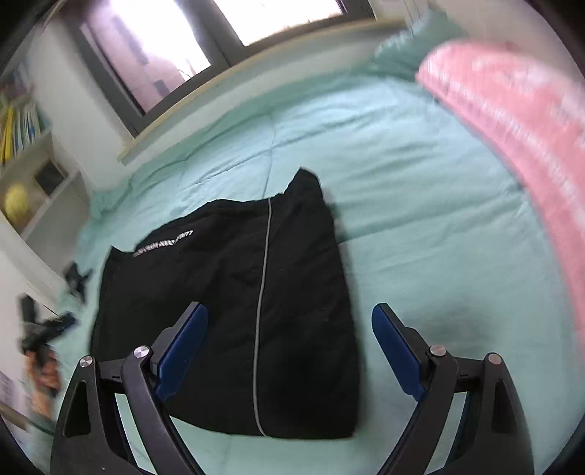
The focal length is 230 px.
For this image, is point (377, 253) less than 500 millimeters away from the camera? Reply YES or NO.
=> YES
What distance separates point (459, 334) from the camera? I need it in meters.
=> 0.14 meters
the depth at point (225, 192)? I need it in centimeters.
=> 48 centimeters
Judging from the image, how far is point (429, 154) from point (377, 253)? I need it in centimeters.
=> 20 centimeters
